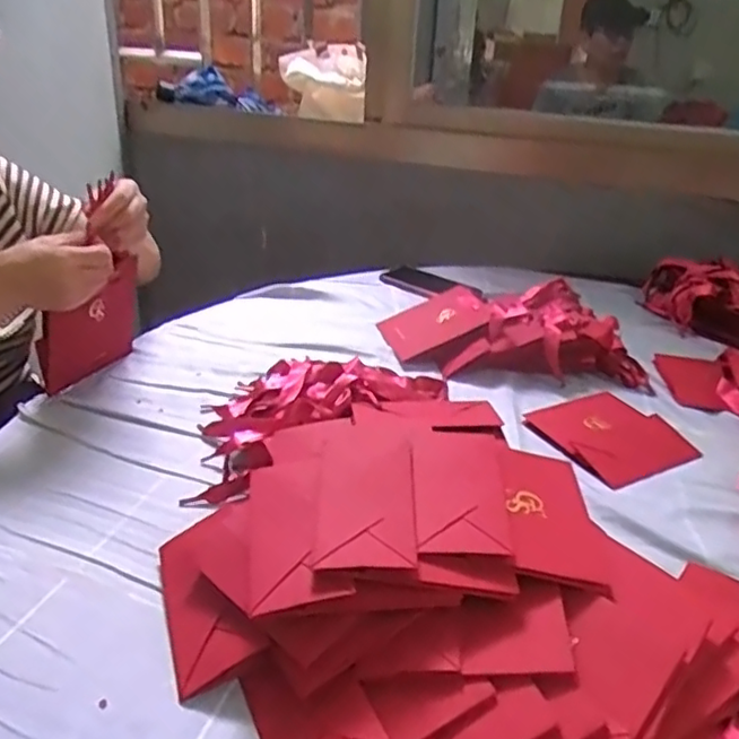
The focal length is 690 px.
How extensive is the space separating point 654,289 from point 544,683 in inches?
35.05

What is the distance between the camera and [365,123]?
4.579ft

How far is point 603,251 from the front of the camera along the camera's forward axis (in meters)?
1.38

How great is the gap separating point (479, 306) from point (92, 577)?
0.60 m

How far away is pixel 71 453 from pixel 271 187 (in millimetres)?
913

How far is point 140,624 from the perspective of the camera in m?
0.51

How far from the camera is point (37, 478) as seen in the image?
0.65m

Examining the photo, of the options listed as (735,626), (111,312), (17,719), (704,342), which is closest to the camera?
(17,719)

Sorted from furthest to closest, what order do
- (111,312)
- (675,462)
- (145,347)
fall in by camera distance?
(145,347)
(111,312)
(675,462)

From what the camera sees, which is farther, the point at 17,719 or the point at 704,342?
the point at 704,342

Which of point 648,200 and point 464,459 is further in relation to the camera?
point 648,200

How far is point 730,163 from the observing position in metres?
1.20

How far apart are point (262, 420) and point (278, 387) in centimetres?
4.4

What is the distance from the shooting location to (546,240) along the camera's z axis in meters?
1.43

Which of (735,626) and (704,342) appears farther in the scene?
(704,342)

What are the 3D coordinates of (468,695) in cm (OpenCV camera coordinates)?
(6.1, 20.2, 42.9)

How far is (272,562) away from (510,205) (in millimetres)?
1136

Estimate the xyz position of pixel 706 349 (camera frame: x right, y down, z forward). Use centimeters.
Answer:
(51.0, -3.0, 104.7)

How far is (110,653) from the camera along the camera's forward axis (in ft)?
1.59

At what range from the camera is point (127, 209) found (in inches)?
29.42

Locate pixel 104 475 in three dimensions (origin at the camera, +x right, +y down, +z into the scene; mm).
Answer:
(-252, 101, 659)

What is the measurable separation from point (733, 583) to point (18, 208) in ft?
3.36

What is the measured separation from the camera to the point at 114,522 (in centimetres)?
60.3
